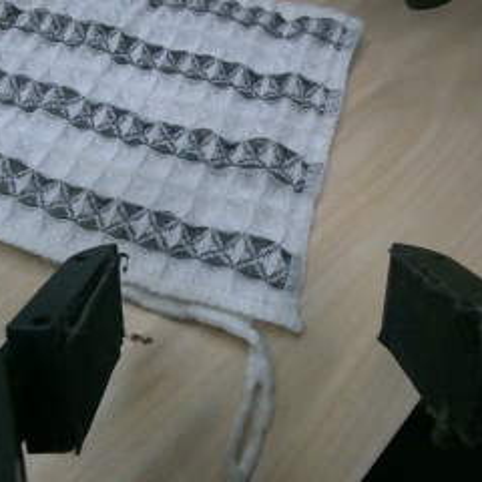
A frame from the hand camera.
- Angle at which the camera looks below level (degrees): 63
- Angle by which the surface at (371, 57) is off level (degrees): 0
